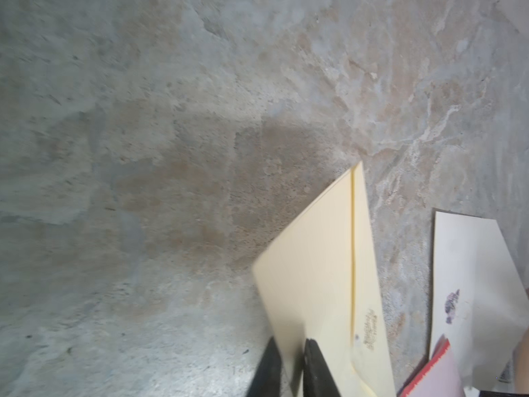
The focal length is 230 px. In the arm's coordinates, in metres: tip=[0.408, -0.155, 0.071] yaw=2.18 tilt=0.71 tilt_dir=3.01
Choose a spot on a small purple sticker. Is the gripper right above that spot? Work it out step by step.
Small purple sticker: pixel (451, 301)
Going straight down, the gripper lands at: (240, 304)
Offset right in the picture ≈ 0.259 m
Offset up in the picture ≈ -0.039 m
Picture right, in the arm's axes = (cos(yaw), sin(yaw)) = (cos(2.18), sin(2.18)) = (-0.572, 0.820)
Picture up, in the arm's axes = (-sin(yaw), cos(yaw)) = (-0.820, -0.572)
Move = offset right × picture right + offset up × picture up = 0.259 × (-0.572, 0.820) + (-0.039) × (-0.820, -0.572) = (-0.116, 0.235) m
Target = tip + move = (0.408, -0.155) + (-0.116, 0.235) = (0.292, 0.080) m
Distance to move = √((-0.116)² + 0.235²) = 0.262 m
Lined up (within 0.02 m)? 0.262 ≥ 0.02, so no
